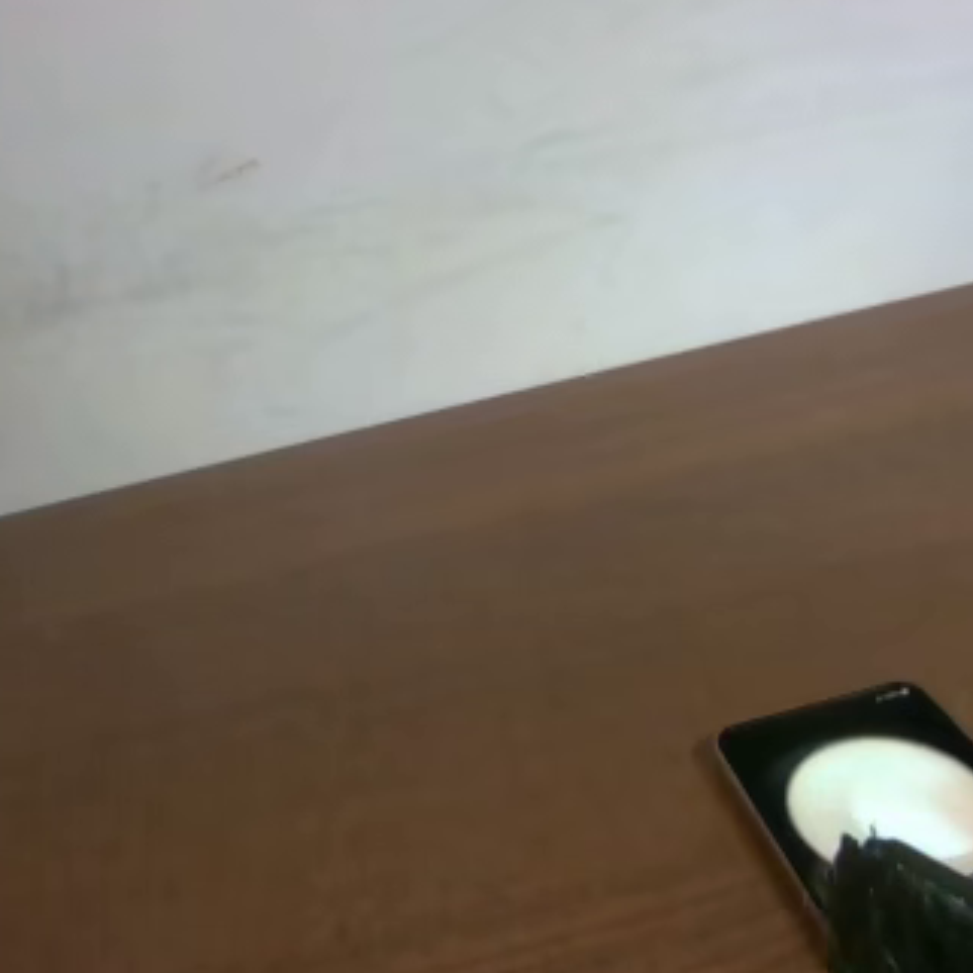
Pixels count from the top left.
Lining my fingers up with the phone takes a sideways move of 12 centimetres to the right.
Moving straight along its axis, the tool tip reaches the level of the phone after 19 centimetres.
